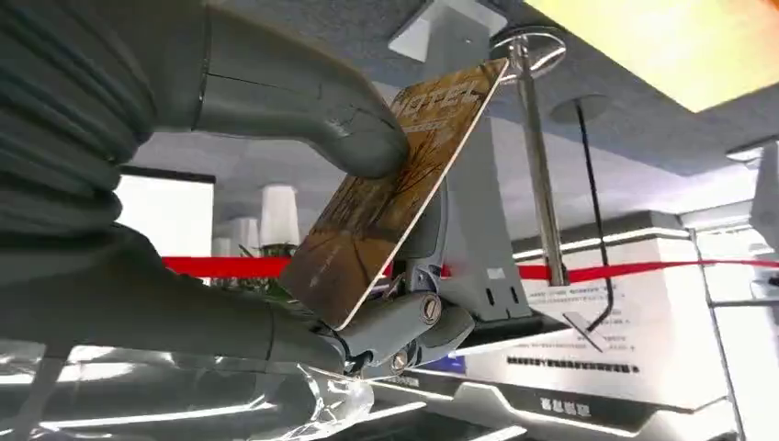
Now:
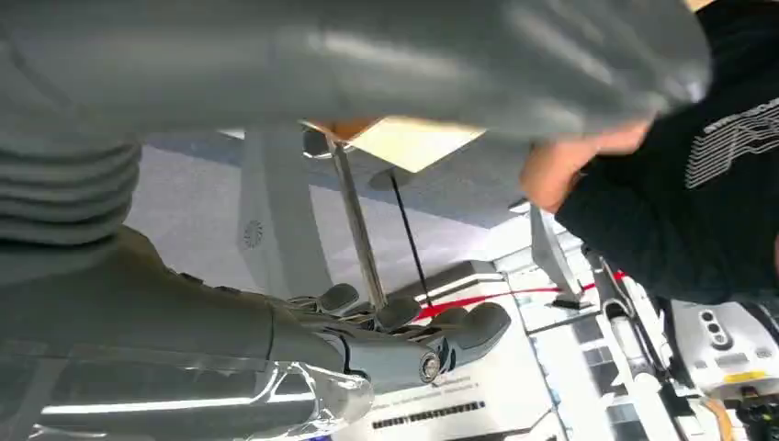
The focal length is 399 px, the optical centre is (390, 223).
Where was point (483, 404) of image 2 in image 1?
[636, 370]
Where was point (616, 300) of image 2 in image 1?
out of view
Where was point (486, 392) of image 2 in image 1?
[642, 359]
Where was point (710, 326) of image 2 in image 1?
out of view
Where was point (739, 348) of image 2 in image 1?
out of view
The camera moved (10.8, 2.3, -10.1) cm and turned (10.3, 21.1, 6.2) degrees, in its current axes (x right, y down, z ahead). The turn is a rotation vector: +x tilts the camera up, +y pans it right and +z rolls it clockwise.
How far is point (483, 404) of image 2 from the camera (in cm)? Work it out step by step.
Match in image 1: (636, 370)
Lens distortion: small
With the camera's turn undone = (636, 370) rotated by (-10.3, -21.1, -6.2) degrees = (491, 410)
Parallax in x = 491 - 483 = 8 px, too small to triangulate
Depth: about 532.2 cm
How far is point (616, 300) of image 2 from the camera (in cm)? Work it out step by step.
Match in image 1: out of view, so can't triangulate
Depth: about 165.3 cm
